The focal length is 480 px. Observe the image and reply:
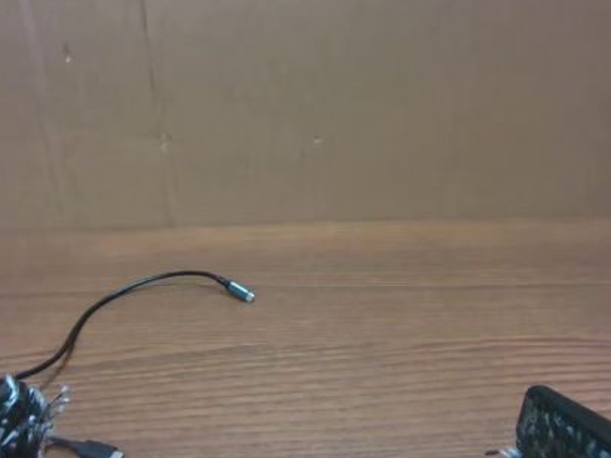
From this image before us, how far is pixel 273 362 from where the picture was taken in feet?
1.274

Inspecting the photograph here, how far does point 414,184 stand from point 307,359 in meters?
0.312

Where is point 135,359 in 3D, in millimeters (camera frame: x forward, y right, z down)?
(394, -142, 109)

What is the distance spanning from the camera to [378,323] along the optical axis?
0.431 m

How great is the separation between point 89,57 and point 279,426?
0.462 metres

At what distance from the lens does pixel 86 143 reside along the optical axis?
58.8cm

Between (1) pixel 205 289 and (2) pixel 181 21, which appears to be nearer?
(1) pixel 205 289

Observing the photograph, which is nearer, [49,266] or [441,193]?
[49,266]

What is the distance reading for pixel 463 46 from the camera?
0.549m

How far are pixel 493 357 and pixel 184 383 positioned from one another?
0.243 meters

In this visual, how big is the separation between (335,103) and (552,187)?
298 millimetres

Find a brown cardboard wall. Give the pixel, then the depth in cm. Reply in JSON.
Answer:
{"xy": [291, 86], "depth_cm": 56.5}

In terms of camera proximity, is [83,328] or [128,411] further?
[83,328]

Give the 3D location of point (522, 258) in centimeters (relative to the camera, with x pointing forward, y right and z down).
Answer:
(53.1, 23.6, 3.2)

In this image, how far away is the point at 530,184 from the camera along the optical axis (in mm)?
619

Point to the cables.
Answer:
(98, 307)

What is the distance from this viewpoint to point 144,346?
41.0cm

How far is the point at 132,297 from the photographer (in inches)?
18.90

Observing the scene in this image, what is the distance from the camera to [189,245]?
58.7 centimetres
